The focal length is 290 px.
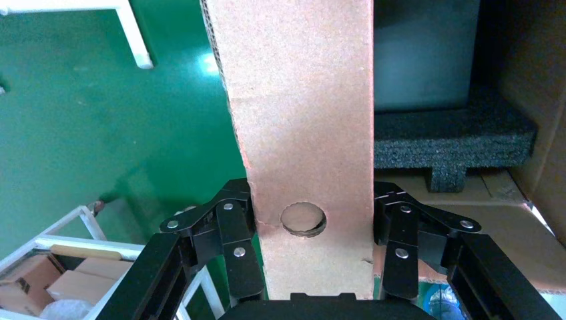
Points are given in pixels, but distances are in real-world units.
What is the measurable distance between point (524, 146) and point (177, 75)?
1.10 m

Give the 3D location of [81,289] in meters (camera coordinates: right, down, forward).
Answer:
(-0.749, 0.469, 1.067)

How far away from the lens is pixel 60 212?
1892mm

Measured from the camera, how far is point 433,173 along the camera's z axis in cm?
37.6

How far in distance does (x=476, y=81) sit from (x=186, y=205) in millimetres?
1402

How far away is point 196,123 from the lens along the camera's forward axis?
1235 millimetres

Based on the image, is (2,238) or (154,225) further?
(2,238)

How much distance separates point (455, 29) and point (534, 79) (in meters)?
0.12

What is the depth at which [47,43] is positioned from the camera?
119.0cm

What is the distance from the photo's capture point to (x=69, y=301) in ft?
3.39

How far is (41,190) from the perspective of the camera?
5.914ft

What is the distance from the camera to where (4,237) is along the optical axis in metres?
2.28

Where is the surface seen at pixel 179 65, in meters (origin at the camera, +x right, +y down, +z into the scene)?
(-0.399, -0.374, 1.105)

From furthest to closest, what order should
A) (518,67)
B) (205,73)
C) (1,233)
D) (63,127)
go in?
(1,233)
(63,127)
(205,73)
(518,67)

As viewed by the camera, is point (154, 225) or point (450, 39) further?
point (154, 225)

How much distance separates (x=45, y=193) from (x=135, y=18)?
4.677 ft

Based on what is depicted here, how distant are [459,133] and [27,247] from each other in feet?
5.62

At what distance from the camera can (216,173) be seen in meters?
1.36

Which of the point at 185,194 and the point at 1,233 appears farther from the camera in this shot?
the point at 1,233

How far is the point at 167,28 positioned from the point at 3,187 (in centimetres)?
177.7

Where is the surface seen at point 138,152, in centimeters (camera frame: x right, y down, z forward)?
(-70.7, -5.5, 140.8)

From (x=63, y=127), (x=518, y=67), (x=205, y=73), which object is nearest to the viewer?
(x=518, y=67)

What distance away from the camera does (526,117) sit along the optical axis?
35.2cm
